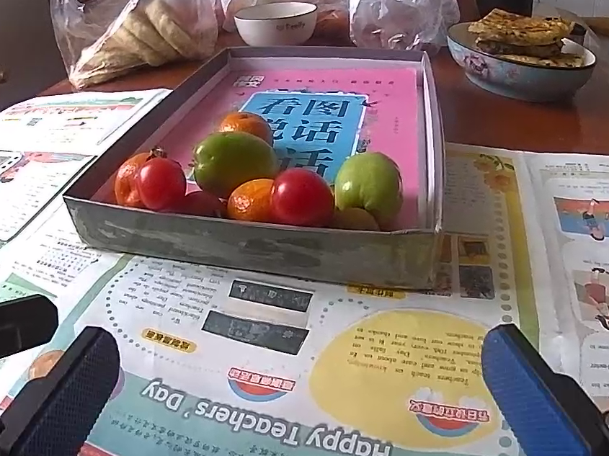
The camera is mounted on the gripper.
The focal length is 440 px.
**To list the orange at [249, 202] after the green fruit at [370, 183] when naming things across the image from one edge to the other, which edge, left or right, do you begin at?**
right

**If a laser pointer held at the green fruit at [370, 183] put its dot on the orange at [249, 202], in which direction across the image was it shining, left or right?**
left

